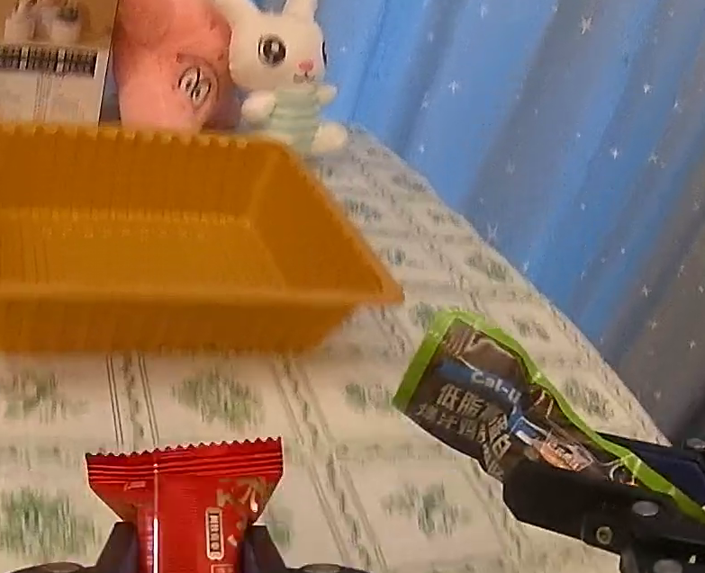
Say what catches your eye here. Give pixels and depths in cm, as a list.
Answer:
- orange tray (158, 310): 34.5 cm
- white bunny plush (289, 64): 63.6 cm
- red snack packet (189, 527): 13.9 cm
- pink plush (167, 59): 61.7 cm
- carton (40, 42): 54.5 cm

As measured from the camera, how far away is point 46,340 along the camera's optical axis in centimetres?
33.9

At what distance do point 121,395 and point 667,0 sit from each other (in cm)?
99.4

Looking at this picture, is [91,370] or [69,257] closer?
[91,370]

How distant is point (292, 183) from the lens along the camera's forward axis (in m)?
0.514

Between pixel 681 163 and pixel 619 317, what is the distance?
1.083 ft

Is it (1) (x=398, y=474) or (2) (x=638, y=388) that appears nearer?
(1) (x=398, y=474)

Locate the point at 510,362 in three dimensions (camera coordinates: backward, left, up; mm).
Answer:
(-199, -48, -22)

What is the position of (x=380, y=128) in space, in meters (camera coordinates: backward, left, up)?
(-0.988, -0.048, 0.235)

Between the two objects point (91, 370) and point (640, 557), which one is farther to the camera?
point (91, 370)

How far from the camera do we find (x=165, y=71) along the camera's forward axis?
0.615 meters

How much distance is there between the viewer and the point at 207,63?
63.6 centimetres

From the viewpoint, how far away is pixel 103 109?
637 mm

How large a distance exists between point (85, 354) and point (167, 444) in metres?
0.078

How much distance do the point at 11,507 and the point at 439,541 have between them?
0.713ft

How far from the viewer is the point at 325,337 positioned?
43.4cm

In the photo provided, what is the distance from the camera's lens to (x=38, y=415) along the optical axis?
0.311 meters

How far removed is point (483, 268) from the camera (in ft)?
2.090
